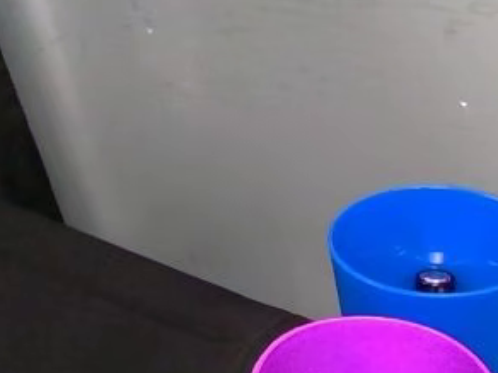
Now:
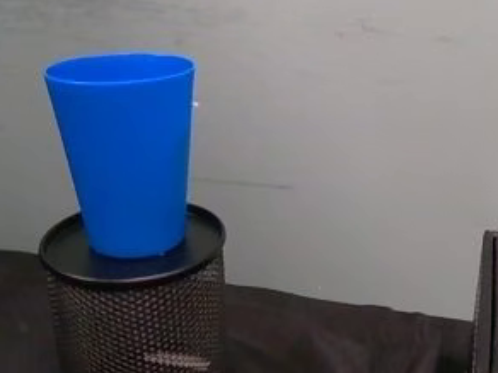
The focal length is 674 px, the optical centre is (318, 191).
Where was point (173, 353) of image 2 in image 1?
out of view
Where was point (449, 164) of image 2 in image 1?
out of view
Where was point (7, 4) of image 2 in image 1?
out of view
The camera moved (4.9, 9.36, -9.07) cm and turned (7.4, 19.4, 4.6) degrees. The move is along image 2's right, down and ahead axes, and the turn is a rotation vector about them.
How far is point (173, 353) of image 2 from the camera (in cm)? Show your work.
Same point in image 1: out of view, so can't triangulate
Estimated depth ~ 29.3 cm
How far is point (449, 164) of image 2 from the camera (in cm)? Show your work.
Same point in image 1: out of view, so can't triangulate
Estimated depth ~ 69.6 cm
